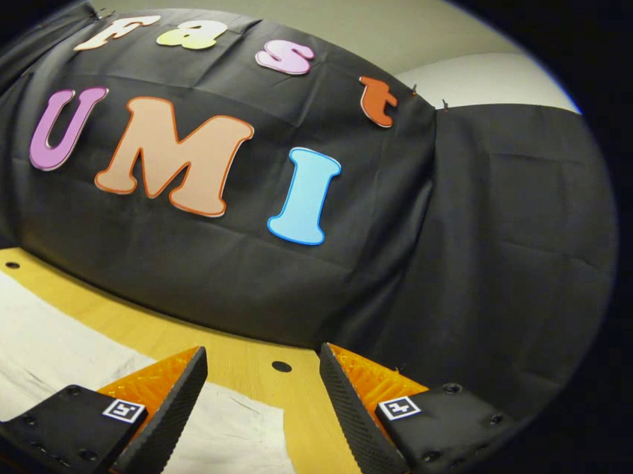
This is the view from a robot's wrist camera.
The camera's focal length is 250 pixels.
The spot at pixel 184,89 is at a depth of 44.8 cm.
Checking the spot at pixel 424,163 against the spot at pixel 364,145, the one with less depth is the spot at pixel 364,145.
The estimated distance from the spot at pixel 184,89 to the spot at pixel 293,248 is 58.9 cm.
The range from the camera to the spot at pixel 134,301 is 48.5 cm.
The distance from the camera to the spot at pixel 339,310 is 75.3 cm.
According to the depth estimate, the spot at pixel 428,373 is 58.6 cm from the camera.
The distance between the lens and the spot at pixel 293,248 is 63.1 cm.
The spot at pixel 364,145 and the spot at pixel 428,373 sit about 84.7 cm from each other.
